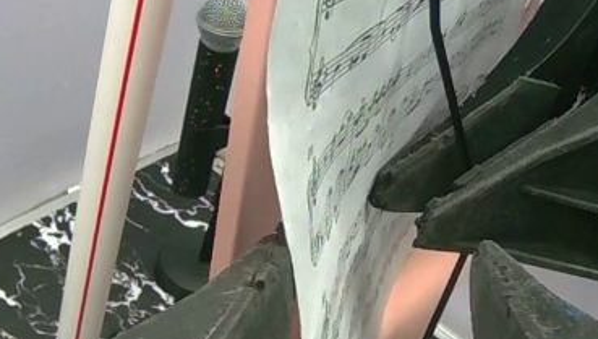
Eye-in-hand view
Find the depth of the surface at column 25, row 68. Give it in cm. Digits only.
76

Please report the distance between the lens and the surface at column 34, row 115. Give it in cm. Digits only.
81

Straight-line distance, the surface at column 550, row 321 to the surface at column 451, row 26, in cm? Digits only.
15

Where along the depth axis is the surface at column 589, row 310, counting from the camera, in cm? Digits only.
83

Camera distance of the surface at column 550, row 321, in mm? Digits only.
90

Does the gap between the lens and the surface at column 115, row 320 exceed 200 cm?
No.

